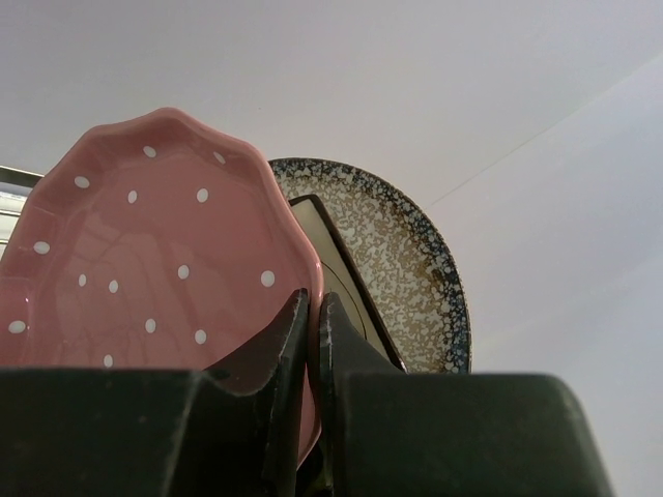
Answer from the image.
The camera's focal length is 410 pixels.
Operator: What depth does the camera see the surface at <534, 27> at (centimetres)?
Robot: 42.5 centimetres
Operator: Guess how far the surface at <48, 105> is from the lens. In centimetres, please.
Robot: 30.5 centimetres
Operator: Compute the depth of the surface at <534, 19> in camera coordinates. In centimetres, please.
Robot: 41.4 centimetres
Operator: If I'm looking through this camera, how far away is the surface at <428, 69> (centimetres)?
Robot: 42.1 centimetres
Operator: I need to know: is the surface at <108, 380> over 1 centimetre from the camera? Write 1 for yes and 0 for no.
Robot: 1
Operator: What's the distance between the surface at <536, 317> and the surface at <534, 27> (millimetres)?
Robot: 390 millimetres
